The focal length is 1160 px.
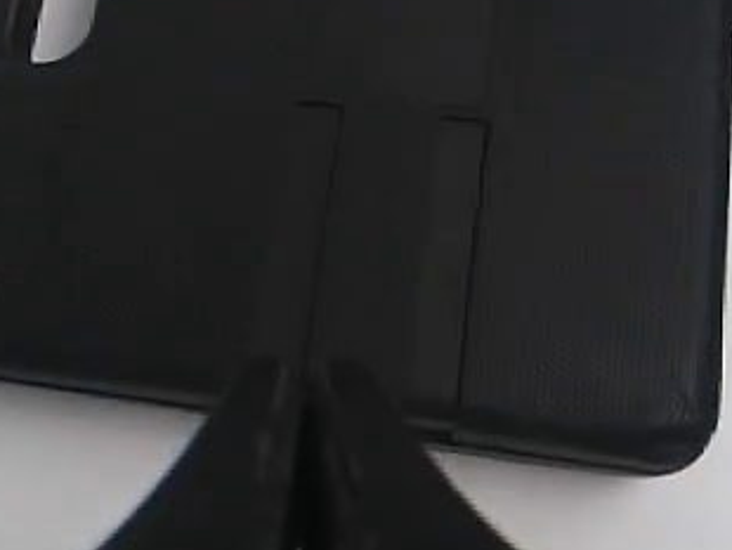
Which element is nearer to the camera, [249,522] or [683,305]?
[249,522]

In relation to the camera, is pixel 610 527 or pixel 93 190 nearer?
pixel 93 190

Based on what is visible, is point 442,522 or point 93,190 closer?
point 442,522

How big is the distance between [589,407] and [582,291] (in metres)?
0.029

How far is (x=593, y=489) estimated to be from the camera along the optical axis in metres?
0.341

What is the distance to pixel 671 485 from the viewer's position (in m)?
0.341

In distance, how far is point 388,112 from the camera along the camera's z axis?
315 mm

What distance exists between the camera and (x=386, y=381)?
0.979 feet

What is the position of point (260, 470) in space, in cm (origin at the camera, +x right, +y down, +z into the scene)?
(-0.8, 1.5, 9.2)

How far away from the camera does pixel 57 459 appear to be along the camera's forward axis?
1.132ft

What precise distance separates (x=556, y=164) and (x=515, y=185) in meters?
0.012

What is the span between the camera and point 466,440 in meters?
0.298

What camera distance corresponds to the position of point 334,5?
32.2 centimetres

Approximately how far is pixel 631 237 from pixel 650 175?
1.8 centimetres

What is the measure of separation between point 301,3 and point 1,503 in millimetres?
170

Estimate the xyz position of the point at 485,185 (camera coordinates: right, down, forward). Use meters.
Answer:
(0.032, -0.024, 0.310)

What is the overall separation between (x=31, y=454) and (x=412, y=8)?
0.171 m

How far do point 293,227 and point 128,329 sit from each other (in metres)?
0.051

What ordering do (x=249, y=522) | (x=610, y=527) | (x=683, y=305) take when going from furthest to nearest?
(x=610, y=527), (x=683, y=305), (x=249, y=522)

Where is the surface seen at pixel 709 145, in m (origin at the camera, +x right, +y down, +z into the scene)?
(0.090, -0.034, 0.311)

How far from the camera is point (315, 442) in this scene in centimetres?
10.0

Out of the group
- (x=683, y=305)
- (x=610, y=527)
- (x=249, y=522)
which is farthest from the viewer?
(x=610, y=527)

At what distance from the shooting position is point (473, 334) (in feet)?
0.986
